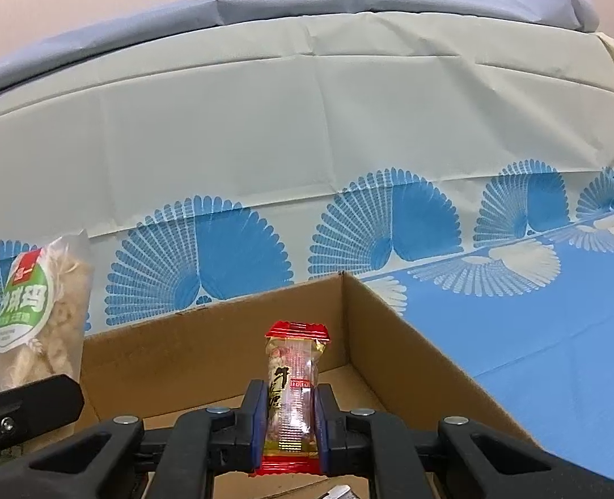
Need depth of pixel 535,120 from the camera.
About 698 millimetres

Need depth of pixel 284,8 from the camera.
About 595 millimetres

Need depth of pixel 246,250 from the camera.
About 594 millimetres

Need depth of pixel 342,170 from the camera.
About 620 millimetres

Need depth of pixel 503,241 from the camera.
About 697 millimetres

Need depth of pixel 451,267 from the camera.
About 631 millimetres

